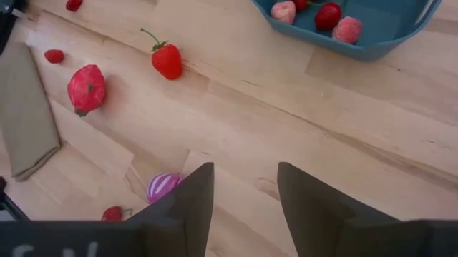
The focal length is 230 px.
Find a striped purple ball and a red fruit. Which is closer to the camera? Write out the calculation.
Striped purple ball: at (164, 182), depth ≈ 25.6 cm
Red fruit: at (86, 89), depth ≈ 32.1 cm
Compare the depths: 25.6 < 32.1
Closer to the camera: striped purple ball
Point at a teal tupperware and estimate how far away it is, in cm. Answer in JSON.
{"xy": [393, 18], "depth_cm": 22.9}
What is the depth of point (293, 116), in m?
0.26
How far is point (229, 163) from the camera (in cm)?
27.5
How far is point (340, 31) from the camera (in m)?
0.23
